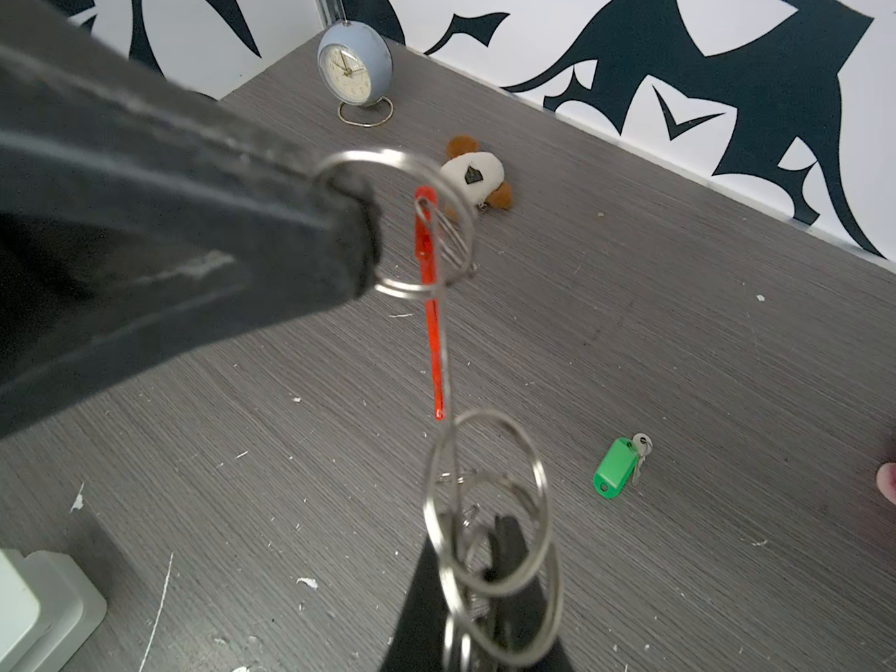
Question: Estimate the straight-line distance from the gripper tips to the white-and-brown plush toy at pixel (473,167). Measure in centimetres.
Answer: 42.7

